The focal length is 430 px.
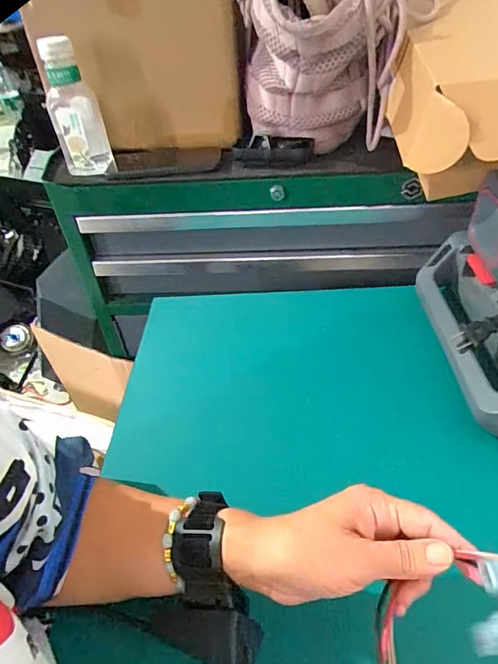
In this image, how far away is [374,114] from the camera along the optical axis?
0.571 metres

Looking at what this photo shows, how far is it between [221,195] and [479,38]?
38.4 cm

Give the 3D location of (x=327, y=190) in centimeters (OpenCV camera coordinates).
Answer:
(10.6, -19.1, 58.0)

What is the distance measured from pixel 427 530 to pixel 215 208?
47.4 cm

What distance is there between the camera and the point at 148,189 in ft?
1.955

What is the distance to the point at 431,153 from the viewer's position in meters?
0.434

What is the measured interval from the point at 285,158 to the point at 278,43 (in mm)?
132

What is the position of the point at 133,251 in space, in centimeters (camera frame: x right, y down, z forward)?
(-17.7, -12.3, 66.0)

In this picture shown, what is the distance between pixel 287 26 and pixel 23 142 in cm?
152.2

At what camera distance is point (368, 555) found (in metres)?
0.250

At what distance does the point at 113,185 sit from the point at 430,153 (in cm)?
41.3

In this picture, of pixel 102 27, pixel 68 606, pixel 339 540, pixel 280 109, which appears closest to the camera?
pixel 339 540

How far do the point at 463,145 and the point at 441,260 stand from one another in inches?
6.35

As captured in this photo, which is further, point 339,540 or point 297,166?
point 297,166

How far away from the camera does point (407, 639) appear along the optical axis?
293mm

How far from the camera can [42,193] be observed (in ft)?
4.868

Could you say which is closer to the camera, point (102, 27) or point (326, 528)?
point (326, 528)

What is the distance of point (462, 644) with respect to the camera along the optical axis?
0.952 feet

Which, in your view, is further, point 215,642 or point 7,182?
point 7,182

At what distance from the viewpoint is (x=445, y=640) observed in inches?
11.50

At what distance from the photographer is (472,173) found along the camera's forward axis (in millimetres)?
463

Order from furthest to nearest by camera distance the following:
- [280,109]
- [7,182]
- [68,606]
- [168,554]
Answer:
[7,182] → [280,109] → [68,606] → [168,554]

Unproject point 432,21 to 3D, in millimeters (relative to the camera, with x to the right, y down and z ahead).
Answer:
(213, -360, 499)
